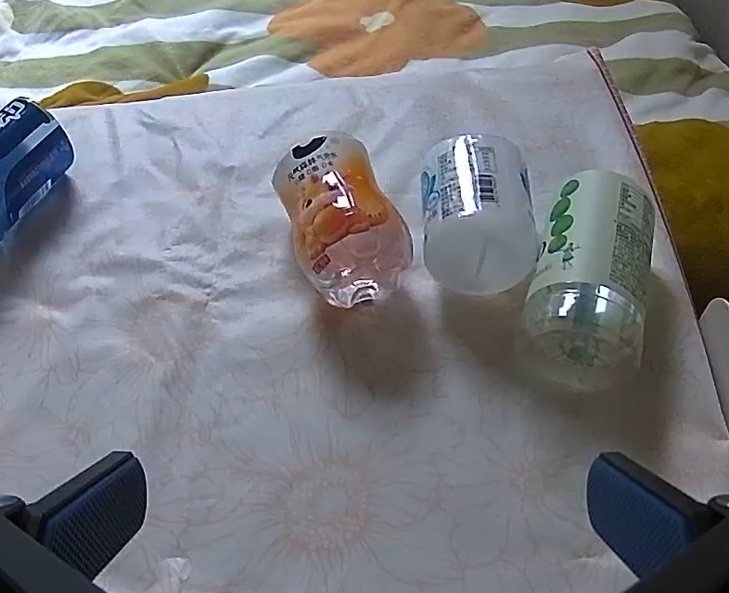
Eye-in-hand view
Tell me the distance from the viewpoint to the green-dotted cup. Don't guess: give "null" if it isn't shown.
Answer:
around 30.9cm
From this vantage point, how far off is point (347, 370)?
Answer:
around 35.2cm
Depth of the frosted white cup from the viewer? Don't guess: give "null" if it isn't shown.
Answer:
around 34.4cm
